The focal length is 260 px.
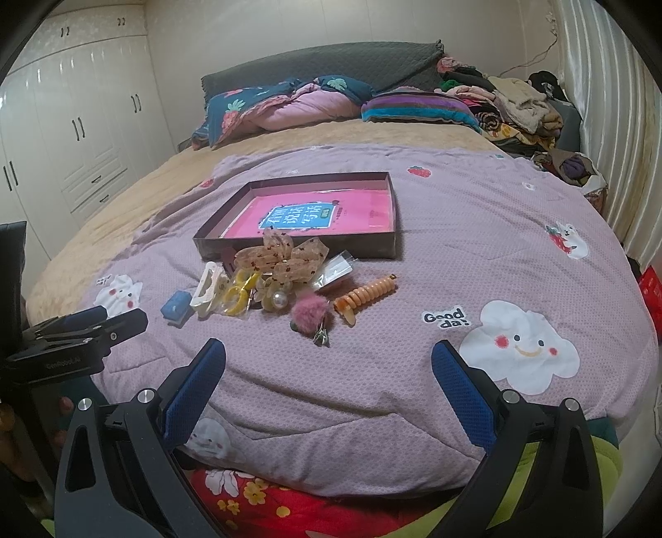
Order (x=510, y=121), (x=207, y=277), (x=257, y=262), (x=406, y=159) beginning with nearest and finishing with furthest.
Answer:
(x=257, y=262) → (x=207, y=277) → (x=406, y=159) → (x=510, y=121)

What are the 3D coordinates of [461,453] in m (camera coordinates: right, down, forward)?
(0.117, 0.160, 0.158)

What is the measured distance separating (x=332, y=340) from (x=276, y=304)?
0.245 feet

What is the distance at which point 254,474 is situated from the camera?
22.3 centimetres

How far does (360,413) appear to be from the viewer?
0.194m

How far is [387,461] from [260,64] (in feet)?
8.314

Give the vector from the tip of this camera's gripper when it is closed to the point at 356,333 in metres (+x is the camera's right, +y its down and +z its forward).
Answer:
(0.026, 0.024, 0.115)

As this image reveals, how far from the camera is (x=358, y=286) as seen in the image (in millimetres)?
291

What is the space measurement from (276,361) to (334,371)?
2.24 inches

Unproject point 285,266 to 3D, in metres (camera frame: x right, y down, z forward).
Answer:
(-0.043, -0.005, 0.253)

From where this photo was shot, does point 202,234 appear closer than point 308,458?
No

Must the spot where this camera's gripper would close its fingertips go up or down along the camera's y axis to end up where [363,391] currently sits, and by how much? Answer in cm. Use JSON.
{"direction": "down", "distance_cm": 6.5}

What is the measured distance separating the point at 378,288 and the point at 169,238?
454 millimetres

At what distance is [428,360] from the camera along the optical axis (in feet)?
0.676

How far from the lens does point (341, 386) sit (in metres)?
0.205

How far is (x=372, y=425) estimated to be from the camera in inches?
7.45

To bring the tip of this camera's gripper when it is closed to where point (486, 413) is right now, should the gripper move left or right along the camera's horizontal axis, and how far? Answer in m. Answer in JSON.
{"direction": "right", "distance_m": 0.049}

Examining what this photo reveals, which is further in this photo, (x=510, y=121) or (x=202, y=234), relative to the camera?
(x=510, y=121)

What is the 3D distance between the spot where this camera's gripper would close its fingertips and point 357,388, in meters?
0.098

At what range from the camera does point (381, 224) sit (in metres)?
0.378

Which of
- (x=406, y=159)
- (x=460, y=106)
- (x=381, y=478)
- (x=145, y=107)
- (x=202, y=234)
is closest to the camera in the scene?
(x=381, y=478)

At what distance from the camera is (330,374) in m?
0.215

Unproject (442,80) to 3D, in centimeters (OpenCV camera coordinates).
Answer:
(93.2, -156.3, 147.7)

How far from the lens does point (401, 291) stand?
27.7cm

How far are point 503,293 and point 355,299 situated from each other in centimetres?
17.6

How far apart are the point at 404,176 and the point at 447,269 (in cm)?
30.4

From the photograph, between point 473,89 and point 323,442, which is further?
point 473,89
